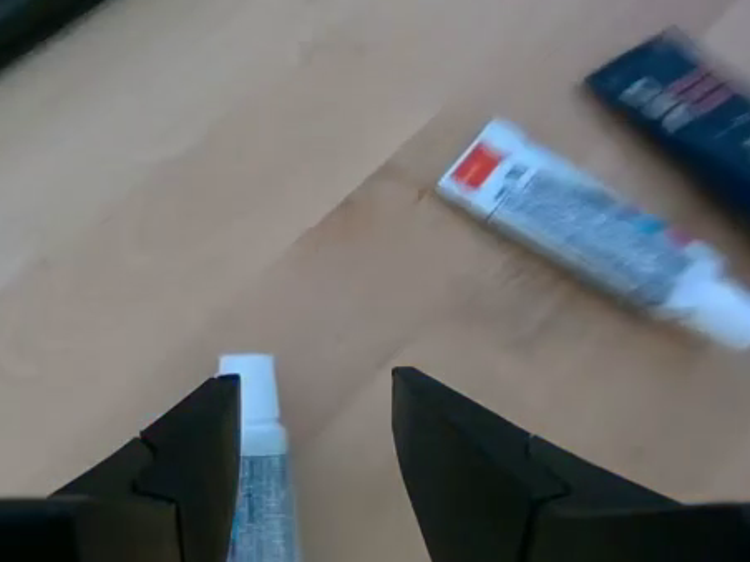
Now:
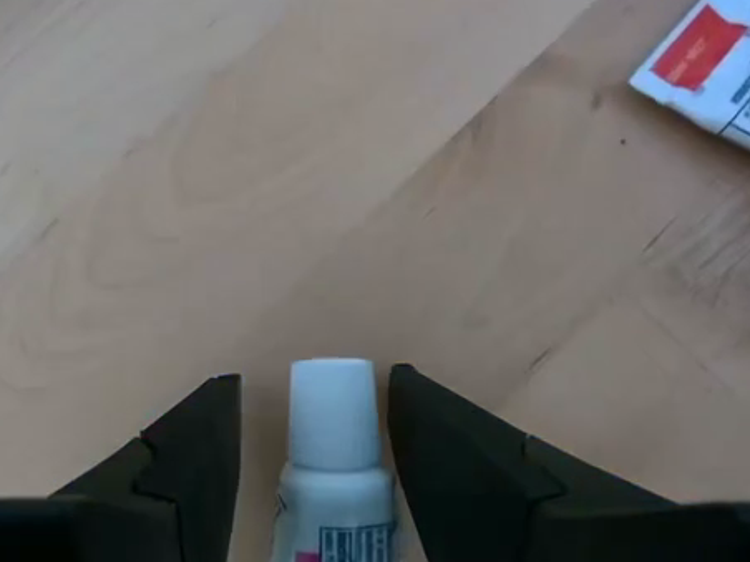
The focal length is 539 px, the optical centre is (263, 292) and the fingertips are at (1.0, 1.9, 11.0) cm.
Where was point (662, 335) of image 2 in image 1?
[461, 346]
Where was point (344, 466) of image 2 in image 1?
[255, 418]
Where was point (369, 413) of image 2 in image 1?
[272, 386]
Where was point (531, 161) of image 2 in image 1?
[379, 231]
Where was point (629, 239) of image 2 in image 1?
[439, 285]
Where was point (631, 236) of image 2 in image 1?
[440, 283]
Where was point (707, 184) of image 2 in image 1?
[484, 250]
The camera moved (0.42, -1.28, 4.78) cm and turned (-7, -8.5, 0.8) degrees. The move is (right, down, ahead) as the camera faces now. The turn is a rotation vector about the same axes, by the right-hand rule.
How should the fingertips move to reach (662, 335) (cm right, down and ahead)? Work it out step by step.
In image 1: (461, 346)
Lens distortion: small
Without the rotation = (461, 346) rotated by (7, 8.5, -0.8) degrees = (557, 278)
Shift in x = 557 - 662 = -105 px
Pixels from centre = 557 - 263 = 294 px
Depth = (focal length * move right - pixels from centre * move ahead) / shift = (539 * 0.42 - 294 * 4.78) / (-105) = (226.38 - 1405.32) / (-105) = -1178.94 / (-105) = 11.2 cm
Right of the camera = (x - centre x) * depth / focal length = (662 - 263) * 11.2 / 539 = 8.3 cm
Down from the camera = (y - centre y) * depth / focal length = (335 - 292) * 11.2 / 539 = 0.9 cm
From the fingertips = (right, down, depth) - fingertips = (8.3, 0.9, 11.2) - (1.0, 1.9, 11.0) = (7.3, -1.0, 0.2) cm
If I closed now, would that point be between the fingertips? no
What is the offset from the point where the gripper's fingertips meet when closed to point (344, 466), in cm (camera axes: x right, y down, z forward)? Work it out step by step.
In image 1: (255, 418)
Lens distortion: small
Without the rotation = (255, 418) rotated by (7, 8.5, -0.8) degrees = (336, 350)
Shift in y = 350 - 466 = -116 px
Pixels from centre = 350 - 292 = 58 px
Depth = (focal length * move down - pixels from centre * move ahead) / shift = (539 * (-1.28) - 58 * 4.78) / (-116) = (-689.92 - 277.24) / (-116) = -967.16 / (-116) = 8.3 cm
Right of the camera = (x - centre x) * depth / focal length = (344 - 263) * 8.3 / 539 = 1.2 cm
Down from the camera = (y - centre y) * depth / focal length = (466 - 292) * 8.3 / 539 = 2.7 cm
From the fingertips = (right, down, depth) - fingertips = (1.2, 2.7, 8.3) - (1.0, 1.9, 11.0) = (0.2, 0.8, -2.7) cm
If I closed now, would that point be between the fingertips? maybe
